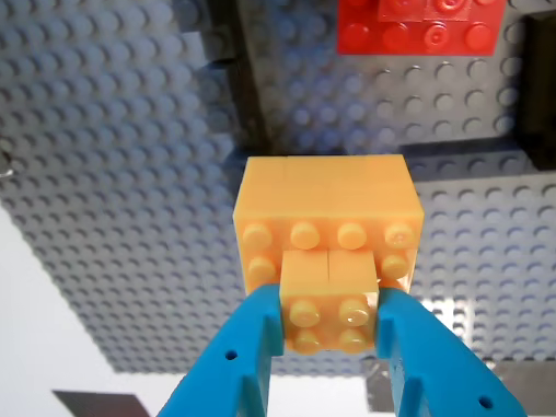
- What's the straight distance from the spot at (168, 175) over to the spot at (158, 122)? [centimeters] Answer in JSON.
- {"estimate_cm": 1.8}
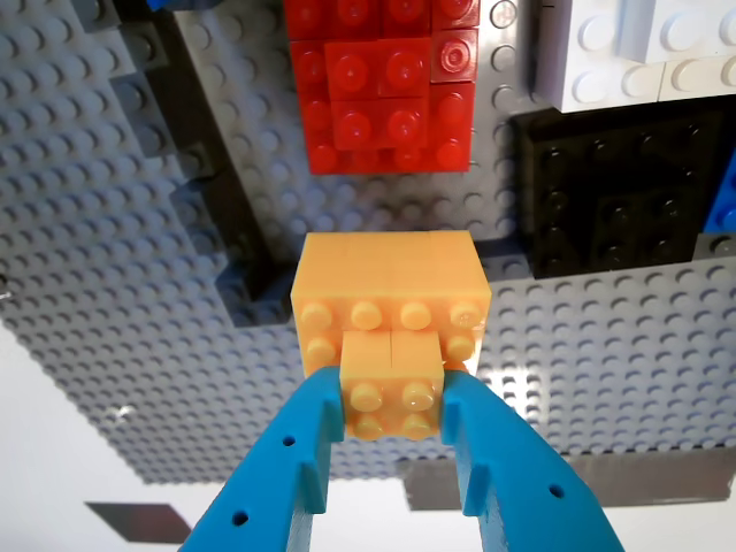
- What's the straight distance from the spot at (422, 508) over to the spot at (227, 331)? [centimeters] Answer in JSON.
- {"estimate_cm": 12.8}
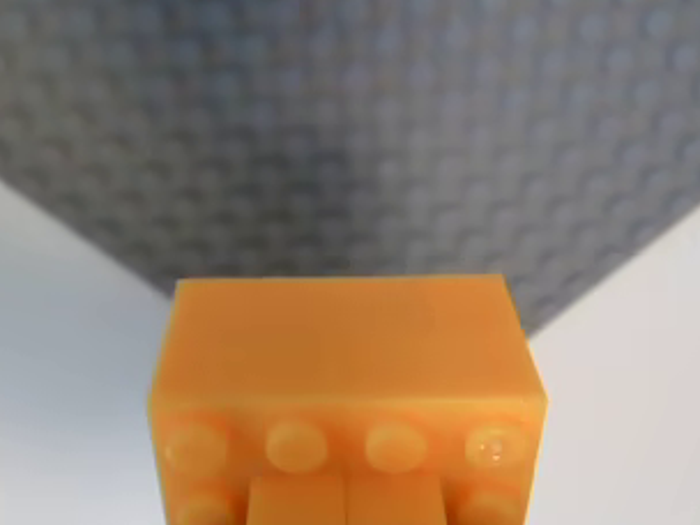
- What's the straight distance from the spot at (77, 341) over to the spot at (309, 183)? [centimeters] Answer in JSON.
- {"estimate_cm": 6.1}
